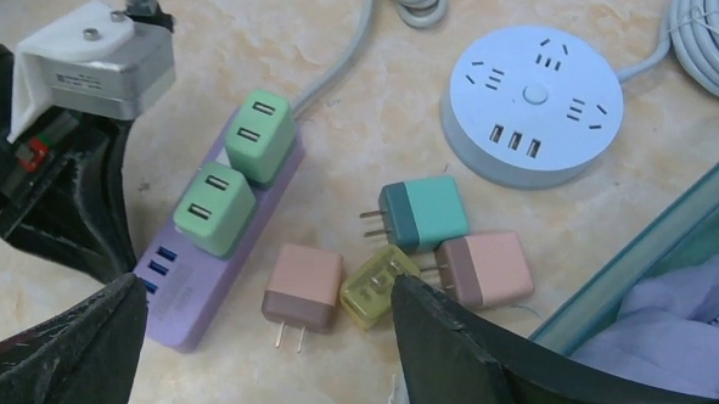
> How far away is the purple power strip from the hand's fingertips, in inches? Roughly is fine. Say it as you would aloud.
seven inches
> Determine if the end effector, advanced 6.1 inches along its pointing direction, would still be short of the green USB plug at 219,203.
no
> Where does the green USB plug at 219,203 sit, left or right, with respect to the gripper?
left
